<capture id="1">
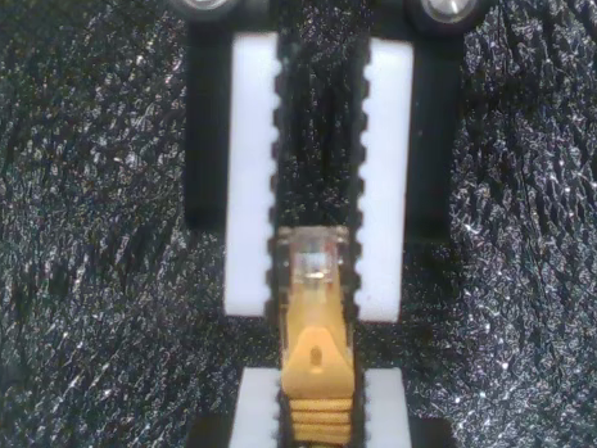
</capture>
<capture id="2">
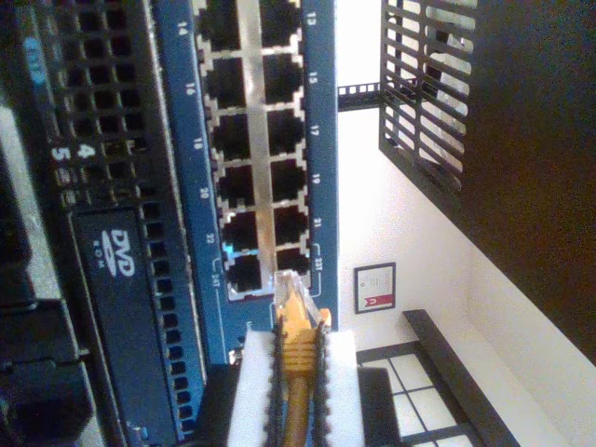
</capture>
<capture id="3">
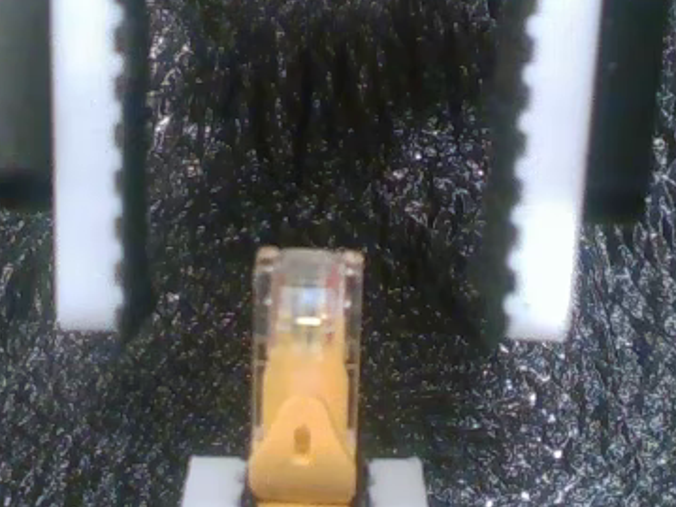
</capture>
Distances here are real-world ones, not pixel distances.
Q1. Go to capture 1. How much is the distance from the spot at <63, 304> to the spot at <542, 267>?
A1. about 242mm

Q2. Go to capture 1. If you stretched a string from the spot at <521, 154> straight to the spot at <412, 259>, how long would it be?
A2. about 75mm

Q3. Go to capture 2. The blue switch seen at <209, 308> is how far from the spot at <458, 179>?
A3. about 309mm

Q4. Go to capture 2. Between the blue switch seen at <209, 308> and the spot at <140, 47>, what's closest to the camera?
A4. the spot at <140, 47>

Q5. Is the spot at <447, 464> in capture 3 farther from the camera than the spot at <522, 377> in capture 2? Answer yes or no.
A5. no

